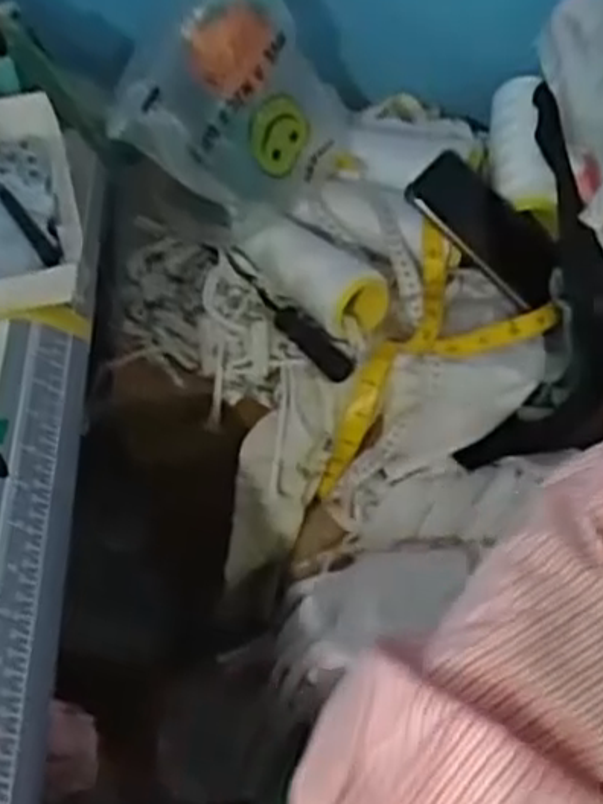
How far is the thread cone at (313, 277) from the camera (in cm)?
83.1
